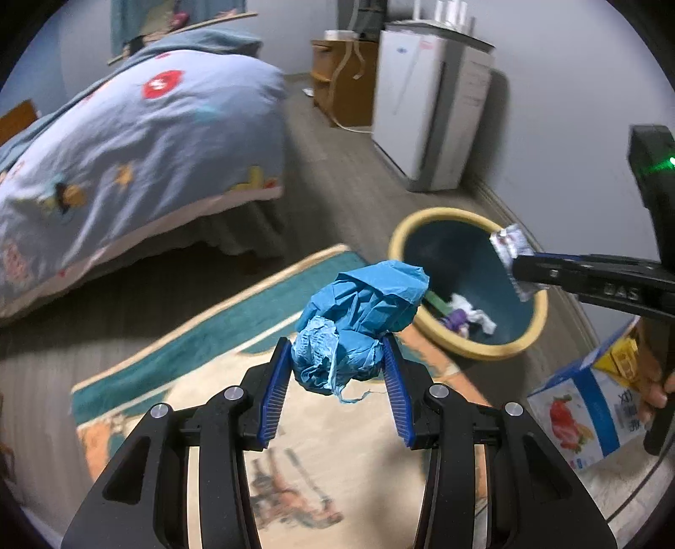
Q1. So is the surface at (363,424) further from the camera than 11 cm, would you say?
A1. yes

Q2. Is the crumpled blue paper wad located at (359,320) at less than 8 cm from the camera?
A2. no

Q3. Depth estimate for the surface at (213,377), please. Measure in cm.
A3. around 26.6 cm

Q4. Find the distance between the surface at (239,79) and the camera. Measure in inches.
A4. around 11.3 in

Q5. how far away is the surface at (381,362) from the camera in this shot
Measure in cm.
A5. around 11.0 cm

